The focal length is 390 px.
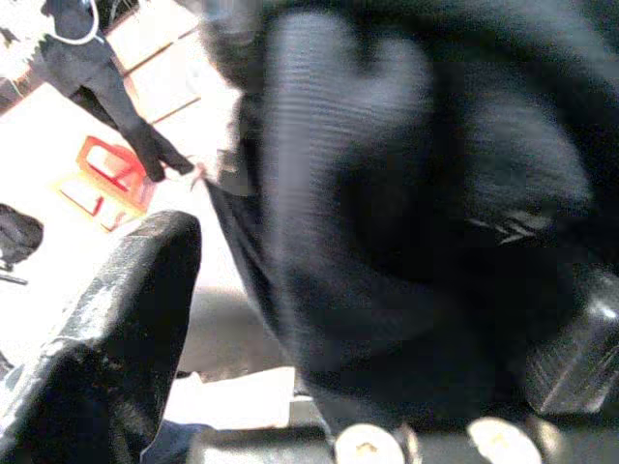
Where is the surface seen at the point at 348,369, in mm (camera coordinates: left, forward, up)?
(-9, 82, -30)

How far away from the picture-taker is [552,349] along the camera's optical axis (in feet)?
0.232

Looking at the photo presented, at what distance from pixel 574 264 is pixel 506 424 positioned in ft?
0.097

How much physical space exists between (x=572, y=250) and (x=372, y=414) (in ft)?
0.178

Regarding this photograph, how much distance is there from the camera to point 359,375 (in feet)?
0.274

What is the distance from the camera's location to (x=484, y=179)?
6.3 cm

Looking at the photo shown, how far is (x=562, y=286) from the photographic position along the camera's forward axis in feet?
0.221

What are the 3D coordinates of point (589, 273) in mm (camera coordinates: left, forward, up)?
(-47, 64, -7)

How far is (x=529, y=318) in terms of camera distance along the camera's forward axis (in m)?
0.075

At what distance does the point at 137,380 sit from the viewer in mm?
61

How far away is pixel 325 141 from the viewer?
5.7 centimetres

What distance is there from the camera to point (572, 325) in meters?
0.066

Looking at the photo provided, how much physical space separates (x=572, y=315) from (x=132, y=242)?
7.9cm

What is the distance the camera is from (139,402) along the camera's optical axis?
6.1 centimetres

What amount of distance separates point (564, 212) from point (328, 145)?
4.2 cm

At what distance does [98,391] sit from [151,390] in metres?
0.011

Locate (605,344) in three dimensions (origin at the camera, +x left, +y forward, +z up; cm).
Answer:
(-4.7, 6.2, -1.8)

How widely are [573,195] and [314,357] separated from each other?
56 mm
